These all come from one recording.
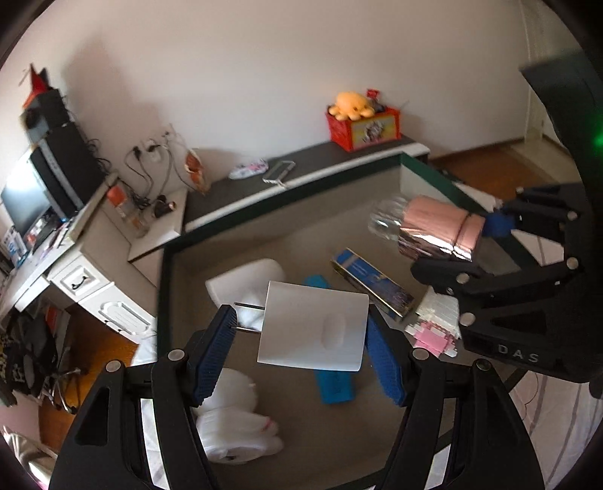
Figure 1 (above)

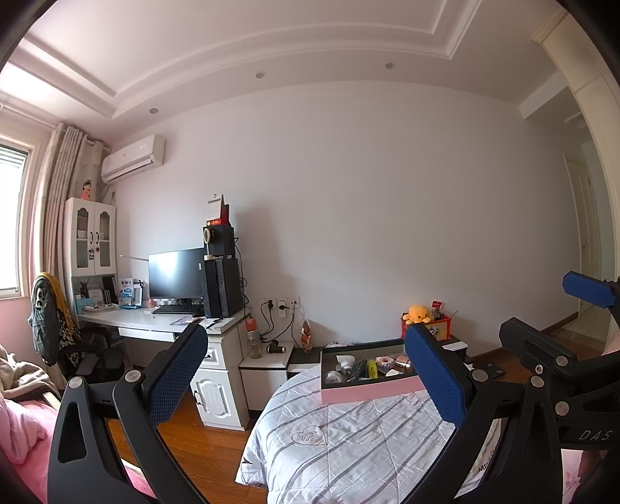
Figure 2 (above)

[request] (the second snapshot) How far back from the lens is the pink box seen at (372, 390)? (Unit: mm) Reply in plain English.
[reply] It's roughly 473 mm from the lens.
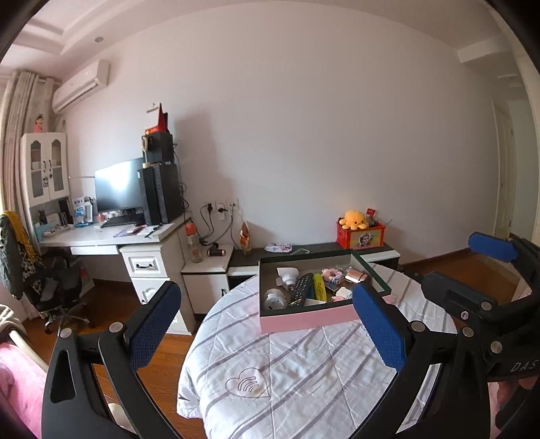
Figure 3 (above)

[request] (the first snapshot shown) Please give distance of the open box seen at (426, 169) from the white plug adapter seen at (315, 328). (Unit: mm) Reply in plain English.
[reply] Around 196 mm.
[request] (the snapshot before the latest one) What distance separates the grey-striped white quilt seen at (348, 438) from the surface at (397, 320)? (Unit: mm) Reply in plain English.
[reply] Straight line: 1372 mm.
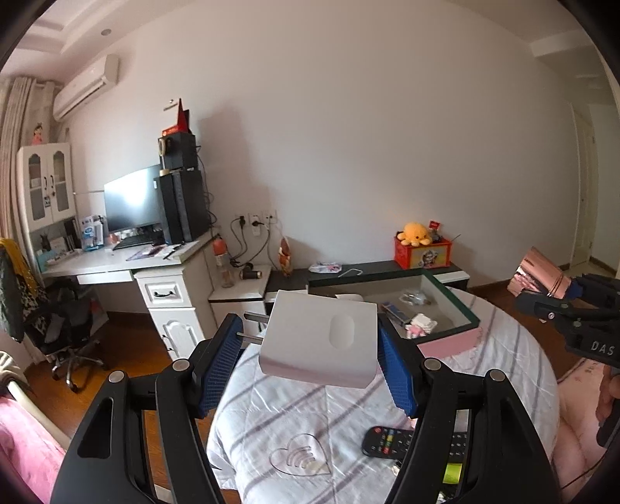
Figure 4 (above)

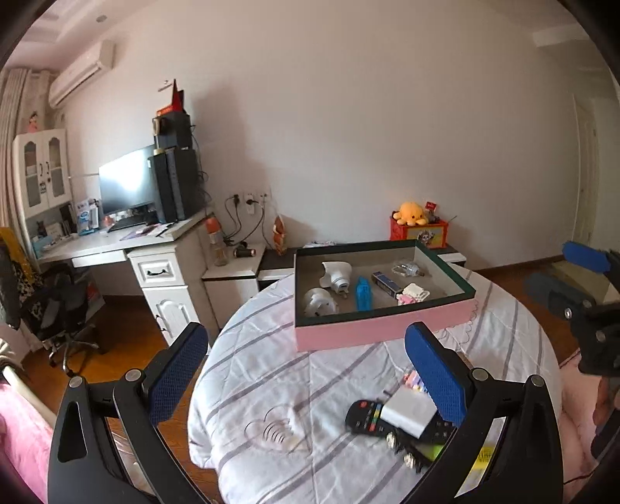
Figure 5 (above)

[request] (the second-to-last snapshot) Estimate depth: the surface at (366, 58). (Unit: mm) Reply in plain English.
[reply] The depth is 1071 mm.
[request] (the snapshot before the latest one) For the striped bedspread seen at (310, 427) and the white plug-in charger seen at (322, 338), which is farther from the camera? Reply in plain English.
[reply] The striped bedspread, by depth.
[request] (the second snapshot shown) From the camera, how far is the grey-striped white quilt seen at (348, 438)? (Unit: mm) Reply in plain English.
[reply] I'd say 342 mm.
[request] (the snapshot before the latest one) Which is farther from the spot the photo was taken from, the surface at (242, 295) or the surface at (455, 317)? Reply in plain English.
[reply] The surface at (242, 295) sits farther back.
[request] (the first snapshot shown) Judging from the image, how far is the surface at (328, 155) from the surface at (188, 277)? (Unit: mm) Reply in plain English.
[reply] About 943 mm.
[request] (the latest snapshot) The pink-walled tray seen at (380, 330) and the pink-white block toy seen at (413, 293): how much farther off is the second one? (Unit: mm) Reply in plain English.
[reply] Around 57 mm deeper.
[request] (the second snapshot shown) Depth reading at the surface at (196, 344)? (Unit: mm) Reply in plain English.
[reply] Roughly 98 mm from the viewpoint.
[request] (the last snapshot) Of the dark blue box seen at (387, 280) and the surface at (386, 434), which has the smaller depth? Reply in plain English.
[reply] The surface at (386, 434) is closer.
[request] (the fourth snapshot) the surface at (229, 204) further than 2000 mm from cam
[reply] No.
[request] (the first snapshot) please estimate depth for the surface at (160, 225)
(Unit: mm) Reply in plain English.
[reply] About 873 mm.
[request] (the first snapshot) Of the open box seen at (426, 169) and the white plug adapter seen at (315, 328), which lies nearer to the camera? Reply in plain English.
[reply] The nearer one is the white plug adapter.
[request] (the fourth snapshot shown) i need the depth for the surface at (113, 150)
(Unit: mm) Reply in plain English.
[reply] The camera is 1206 mm from the surface at (113, 150).
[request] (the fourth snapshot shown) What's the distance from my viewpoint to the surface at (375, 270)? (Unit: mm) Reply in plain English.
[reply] The camera is 1349 mm from the surface at (375, 270).
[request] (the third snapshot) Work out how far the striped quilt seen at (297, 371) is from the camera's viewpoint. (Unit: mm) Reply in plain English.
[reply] Roughly 265 mm from the viewpoint.
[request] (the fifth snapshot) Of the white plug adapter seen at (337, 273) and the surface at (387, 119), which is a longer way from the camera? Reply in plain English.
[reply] The surface at (387, 119) is the more distant one.
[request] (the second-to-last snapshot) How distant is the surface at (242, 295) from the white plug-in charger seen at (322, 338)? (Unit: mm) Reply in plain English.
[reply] They're about 1118 mm apart.
